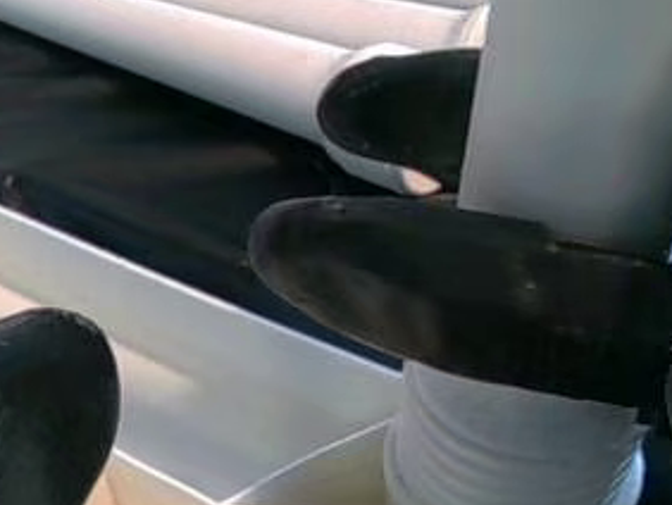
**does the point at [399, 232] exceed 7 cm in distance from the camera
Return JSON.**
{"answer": true}

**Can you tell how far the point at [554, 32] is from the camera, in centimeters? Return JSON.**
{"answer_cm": 13}

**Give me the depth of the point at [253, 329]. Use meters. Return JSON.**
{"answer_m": 0.24}

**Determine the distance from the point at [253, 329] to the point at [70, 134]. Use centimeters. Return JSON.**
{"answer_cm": 16}

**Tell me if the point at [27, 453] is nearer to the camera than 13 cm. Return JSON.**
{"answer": true}

